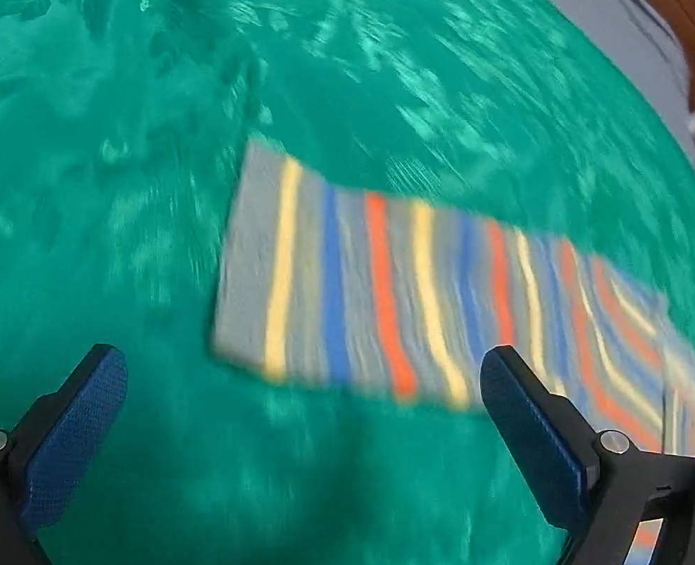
**Depth of point (390, 15) from the viewer? [inches]**
11.4 inches

**Roughly how much farther back than point (501, 59) is point (573, 29)? [inches]**
11.5 inches

**Is point (279, 56) nearer than 15 inches to the camera or not? Answer yes or no.**
Yes

**Which one's nearer, point (378, 70) or point (641, 32)?**
Point (378, 70)

